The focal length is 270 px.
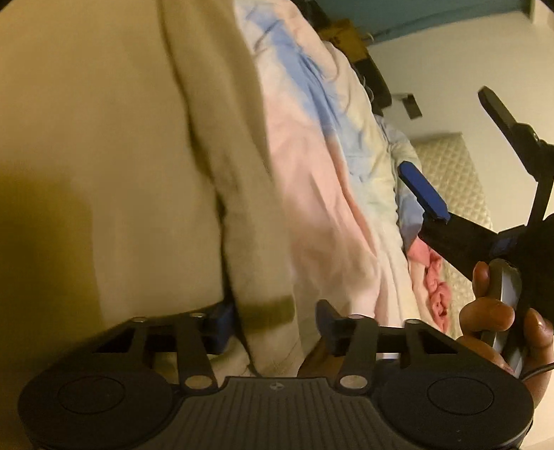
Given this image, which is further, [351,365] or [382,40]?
[382,40]

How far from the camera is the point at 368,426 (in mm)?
41

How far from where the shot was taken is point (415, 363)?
0.200 ft

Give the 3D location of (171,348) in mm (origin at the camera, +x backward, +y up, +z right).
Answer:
(-82, -44, -38)

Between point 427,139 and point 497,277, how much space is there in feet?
4.928

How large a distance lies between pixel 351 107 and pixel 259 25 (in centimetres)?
34.0

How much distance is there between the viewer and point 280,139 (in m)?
0.233

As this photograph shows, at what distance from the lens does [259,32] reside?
0.274 metres

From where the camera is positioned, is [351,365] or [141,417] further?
[351,365]

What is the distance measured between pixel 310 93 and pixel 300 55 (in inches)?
4.02

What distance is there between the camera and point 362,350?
0.072 meters

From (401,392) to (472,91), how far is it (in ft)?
6.134

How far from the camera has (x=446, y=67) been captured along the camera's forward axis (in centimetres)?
124.5

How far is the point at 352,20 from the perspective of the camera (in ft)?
4.294

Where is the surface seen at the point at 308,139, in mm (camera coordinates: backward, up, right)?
(-291, 99, 37)

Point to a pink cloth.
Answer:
(437, 289)

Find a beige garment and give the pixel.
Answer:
[108, 144]

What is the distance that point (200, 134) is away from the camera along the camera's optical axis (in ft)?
0.434

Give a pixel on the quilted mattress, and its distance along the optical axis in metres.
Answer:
[455,172], 1.178 metres

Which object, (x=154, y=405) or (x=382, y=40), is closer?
(x=154, y=405)
